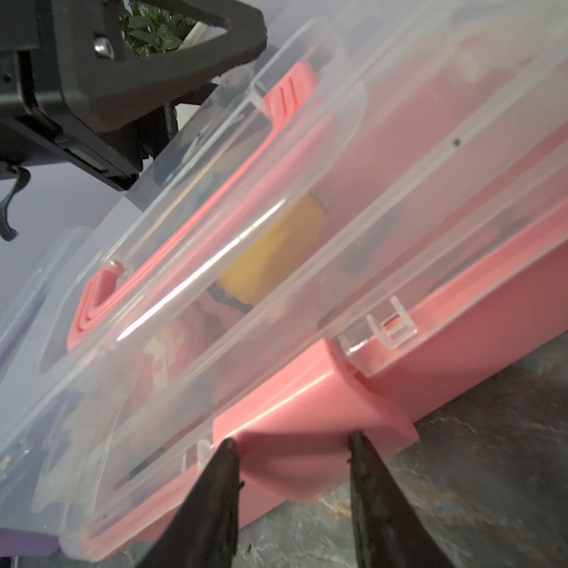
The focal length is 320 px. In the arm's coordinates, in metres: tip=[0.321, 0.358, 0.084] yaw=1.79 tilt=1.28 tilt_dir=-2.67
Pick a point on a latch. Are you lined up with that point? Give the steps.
Latch: pixel (303, 394)
Where the gripper would land if it went straight down: (292, 460)
Gap right in the picture: about 0.016 m
Gap up in the picture: about 0.011 m
Picture right, in the arm's axes = (cos(yaw), sin(yaw)) = (cos(1.79), sin(1.79)) = (-0.217, 0.976)
Picture up, in the arm's axes = (-sin(yaw), cos(yaw)) = (-0.976, -0.217)
Move = gap right * picture right + gap up * picture up = 0.016 * (-0.217, 0.976) + 0.011 * (-0.976, -0.217) = (-0.014, 0.013) m
Goal = tip + move = (0.321, 0.358) + (-0.014, 0.013) = (0.307, 0.371) m
Length of the move = sqrt((-0.014)^2 + 0.013^2) = 0.019 m
Lined up (within 0.02 m)? 0.019 < 0.02, so yes
